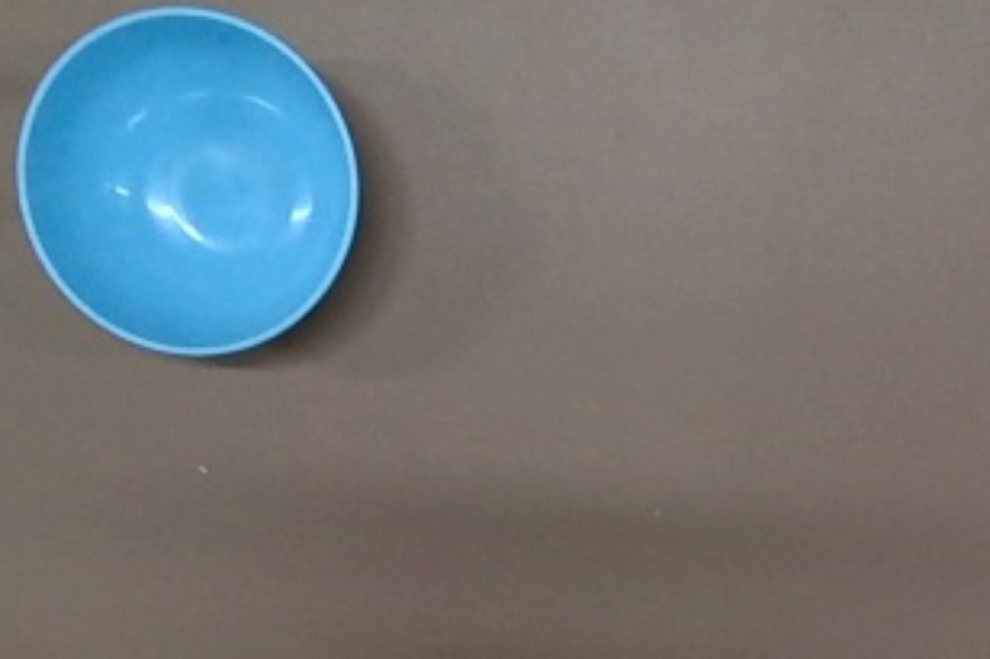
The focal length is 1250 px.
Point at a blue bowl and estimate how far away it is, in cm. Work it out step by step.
Location: (181, 165)
Edges: (189, 8), (189, 352)
Apparent size = 352 − 8 = 344 px
True size ≈ 13.5 cm
Distance = focal length × true size / apparent size = 1250 × 13.5 / 344 = 49.1 cm
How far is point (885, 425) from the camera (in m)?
0.561
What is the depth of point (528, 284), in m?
0.549
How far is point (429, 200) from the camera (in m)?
0.542
